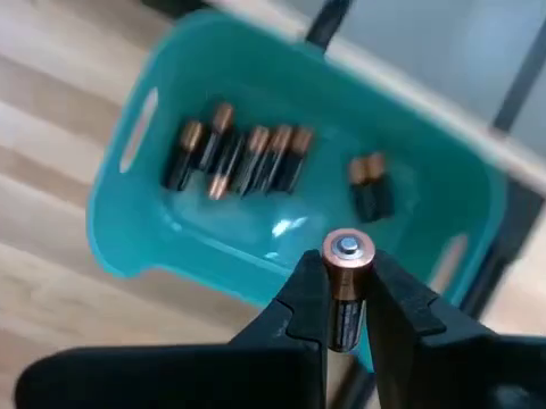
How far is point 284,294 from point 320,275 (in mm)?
13

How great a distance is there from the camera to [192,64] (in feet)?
0.70

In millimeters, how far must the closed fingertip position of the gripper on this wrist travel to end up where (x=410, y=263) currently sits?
167

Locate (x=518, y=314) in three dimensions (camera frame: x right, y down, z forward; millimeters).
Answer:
(211, 95, 296)

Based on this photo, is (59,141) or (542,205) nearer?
(59,141)

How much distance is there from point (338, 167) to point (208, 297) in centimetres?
13.7

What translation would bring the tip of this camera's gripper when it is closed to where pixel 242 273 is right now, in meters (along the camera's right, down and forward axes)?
(-0.042, 0.029, 0.153)

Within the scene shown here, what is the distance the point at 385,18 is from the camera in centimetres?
28.0

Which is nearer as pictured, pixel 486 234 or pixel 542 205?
pixel 486 234

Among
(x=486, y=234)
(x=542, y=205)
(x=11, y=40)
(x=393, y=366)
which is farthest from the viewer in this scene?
(x=542, y=205)

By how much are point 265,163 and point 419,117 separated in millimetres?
107

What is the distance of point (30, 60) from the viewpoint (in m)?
0.25

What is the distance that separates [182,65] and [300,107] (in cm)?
8.7

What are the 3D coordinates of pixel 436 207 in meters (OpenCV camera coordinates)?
(0.114, 0.002, 0.246)

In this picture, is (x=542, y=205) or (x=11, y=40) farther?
(x=542, y=205)

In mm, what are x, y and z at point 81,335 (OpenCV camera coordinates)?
(-138, 95, 280)

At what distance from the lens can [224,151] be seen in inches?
10.19

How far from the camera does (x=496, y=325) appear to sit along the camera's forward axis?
0.29 metres

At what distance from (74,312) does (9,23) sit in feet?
0.64

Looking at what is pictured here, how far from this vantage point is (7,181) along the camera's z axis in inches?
10.30

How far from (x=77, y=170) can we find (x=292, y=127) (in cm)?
14.9

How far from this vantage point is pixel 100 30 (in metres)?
0.25

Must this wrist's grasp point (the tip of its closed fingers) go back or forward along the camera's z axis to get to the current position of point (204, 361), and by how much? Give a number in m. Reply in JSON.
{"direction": "back", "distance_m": 0.072}

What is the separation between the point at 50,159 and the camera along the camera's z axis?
0.857 ft

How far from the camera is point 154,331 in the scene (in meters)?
0.28

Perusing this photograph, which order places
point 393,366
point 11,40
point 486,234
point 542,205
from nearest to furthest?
1. point 393,366
2. point 486,234
3. point 11,40
4. point 542,205

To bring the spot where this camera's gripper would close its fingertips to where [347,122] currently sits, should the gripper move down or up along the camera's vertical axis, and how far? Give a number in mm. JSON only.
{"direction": "up", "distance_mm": 75}
